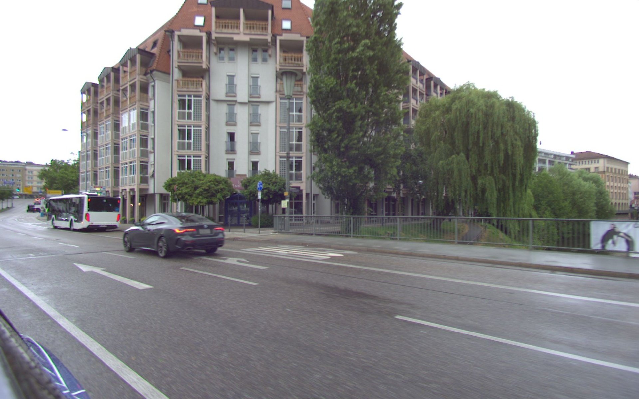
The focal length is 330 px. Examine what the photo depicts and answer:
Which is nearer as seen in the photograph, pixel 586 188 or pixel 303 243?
pixel 303 243

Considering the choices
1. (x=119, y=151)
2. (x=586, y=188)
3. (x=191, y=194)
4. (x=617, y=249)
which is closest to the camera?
(x=617, y=249)

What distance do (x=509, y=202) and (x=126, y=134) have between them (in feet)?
134

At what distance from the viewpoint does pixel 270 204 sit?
2779 centimetres

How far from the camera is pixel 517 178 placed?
31193 mm

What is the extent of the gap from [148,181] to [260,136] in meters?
13.3

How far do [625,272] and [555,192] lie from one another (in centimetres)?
5333

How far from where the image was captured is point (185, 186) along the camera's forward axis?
27.0m

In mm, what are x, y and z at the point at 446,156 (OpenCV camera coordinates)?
(12812, -3943, 32223)

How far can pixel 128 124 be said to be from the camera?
36.3 meters

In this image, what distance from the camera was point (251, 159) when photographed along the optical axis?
3300 centimetres

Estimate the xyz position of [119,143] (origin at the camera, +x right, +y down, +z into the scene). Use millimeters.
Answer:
(-23660, -6445, 40390)

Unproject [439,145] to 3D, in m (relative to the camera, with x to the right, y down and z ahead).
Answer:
(12.31, -5.01, 32.60)

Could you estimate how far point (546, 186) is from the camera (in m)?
54.1

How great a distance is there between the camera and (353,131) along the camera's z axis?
66.2ft

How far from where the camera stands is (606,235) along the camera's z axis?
31.2 ft

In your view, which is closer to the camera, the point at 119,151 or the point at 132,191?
the point at 132,191

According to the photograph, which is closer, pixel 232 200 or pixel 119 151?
pixel 232 200

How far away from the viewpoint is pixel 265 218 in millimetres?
27958

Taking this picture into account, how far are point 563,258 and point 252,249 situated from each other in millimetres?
9815

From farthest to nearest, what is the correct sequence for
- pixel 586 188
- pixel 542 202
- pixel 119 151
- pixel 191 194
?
pixel 586 188 → pixel 542 202 → pixel 119 151 → pixel 191 194

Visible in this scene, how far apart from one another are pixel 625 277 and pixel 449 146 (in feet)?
88.4

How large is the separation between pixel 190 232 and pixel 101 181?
40.2 m
